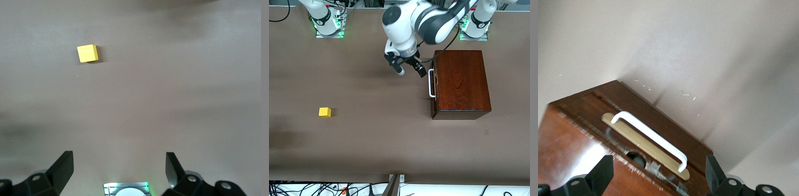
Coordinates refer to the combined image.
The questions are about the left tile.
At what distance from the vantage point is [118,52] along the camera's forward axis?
0.539 meters

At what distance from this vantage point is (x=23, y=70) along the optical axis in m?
0.567

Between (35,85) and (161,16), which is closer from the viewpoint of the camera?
(161,16)

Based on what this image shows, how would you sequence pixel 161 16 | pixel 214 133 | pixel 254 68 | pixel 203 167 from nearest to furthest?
pixel 161 16
pixel 254 68
pixel 214 133
pixel 203 167

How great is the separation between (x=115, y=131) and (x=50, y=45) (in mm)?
390

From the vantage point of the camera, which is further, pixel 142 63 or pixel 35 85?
pixel 35 85

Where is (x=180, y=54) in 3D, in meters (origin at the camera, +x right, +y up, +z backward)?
(0.166, 0.151, -0.533)

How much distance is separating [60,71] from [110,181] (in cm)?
49.9

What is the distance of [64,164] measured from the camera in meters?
0.130

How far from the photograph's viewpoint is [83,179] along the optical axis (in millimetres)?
686

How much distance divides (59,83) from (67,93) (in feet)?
0.149

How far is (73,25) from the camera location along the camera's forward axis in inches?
20.53

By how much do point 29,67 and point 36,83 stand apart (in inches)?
2.46

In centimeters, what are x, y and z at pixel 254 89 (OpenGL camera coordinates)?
(43.7, 3.3, -55.5)

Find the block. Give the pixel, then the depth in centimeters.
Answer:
[88, 53], 49.7 centimeters

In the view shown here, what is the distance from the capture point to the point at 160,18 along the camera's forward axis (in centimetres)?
50.6

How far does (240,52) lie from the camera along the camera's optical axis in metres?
0.524

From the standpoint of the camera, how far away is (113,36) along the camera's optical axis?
52.5cm
